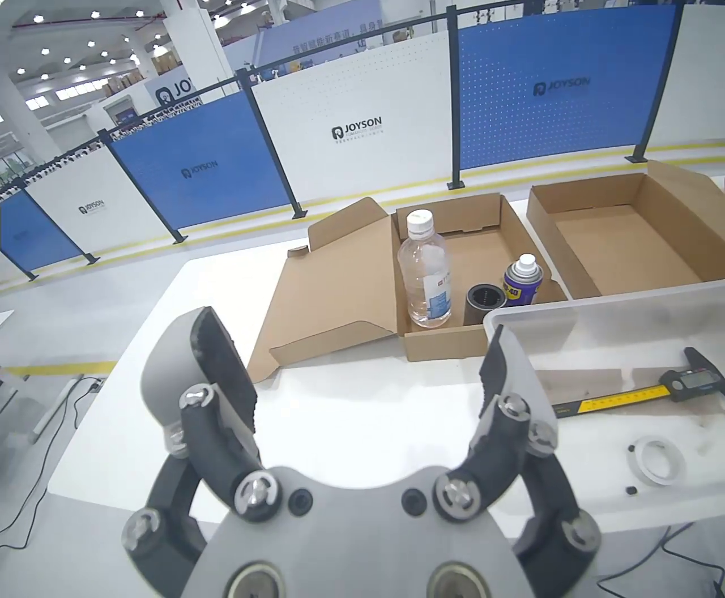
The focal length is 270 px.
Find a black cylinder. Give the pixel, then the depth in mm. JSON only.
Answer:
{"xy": [477, 303], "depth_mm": 355}

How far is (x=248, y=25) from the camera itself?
195.5cm

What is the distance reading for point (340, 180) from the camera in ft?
8.128

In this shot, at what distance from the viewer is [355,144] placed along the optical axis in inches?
87.73

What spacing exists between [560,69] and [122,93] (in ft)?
11.651

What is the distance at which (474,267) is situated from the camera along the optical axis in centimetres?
49.2

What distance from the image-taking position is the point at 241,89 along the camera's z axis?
2.005m

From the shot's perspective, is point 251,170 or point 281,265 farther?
point 251,170

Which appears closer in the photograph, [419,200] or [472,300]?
[472,300]

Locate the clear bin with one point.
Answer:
(595, 303)

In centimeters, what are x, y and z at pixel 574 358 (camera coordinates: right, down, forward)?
(28.4, 6.2, 34.5)

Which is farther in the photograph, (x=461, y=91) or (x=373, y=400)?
(x=461, y=91)

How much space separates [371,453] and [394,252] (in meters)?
0.328

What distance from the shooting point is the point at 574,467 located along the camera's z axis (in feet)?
0.888

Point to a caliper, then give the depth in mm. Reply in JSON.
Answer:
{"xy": [624, 396], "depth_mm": 294}

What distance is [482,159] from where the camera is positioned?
223.9 centimetres

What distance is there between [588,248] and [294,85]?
2343 mm

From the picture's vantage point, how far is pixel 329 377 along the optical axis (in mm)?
416

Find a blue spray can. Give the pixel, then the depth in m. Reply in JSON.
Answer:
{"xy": [522, 282], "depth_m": 0.332}

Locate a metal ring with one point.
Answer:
[657,458]

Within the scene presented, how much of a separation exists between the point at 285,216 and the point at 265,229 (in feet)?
0.793

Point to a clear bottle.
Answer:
[423, 273]

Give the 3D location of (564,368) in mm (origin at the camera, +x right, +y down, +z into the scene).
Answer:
(267, 74, 340)
